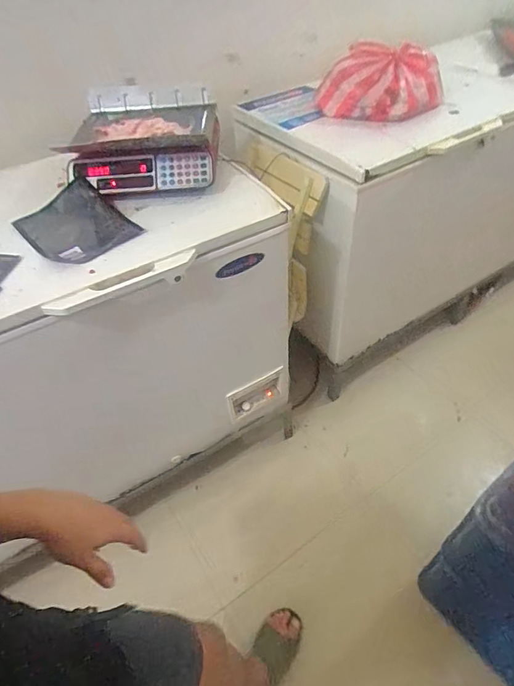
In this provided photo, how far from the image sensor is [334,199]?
1.167 metres

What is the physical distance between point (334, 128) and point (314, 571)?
1.413 metres

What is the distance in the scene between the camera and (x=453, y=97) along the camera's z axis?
4.186ft

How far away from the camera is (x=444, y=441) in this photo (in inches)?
62.95

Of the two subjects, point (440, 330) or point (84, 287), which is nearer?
point (84, 287)

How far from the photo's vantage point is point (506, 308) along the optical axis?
207.1 cm

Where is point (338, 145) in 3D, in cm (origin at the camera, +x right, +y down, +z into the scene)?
(25.2, -61.3, 127.3)

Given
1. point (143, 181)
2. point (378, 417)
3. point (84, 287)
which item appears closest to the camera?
point (84, 287)

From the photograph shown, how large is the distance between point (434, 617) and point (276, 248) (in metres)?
1.162

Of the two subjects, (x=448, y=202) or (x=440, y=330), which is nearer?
(x=448, y=202)

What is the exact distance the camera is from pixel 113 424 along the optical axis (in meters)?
1.215

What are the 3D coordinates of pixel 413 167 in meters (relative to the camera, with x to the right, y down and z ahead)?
(0.432, -0.485, 1.130)

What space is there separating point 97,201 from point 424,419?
4.715 feet

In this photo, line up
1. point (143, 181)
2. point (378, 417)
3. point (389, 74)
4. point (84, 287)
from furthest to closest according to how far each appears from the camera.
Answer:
point (378, 417), point (389, 74), point (143, 181), point (84, 287)

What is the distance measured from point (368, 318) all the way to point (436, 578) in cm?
86.9

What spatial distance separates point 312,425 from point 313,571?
52.8 cm

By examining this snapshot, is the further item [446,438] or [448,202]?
[446,438]

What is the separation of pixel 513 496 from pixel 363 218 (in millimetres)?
799

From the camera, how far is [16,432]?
1140 mm

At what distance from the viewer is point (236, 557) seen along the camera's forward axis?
4.560ft

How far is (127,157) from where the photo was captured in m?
0.949

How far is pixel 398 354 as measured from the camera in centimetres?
187.8

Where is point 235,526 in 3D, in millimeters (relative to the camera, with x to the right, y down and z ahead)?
(-75, 647, 1443)
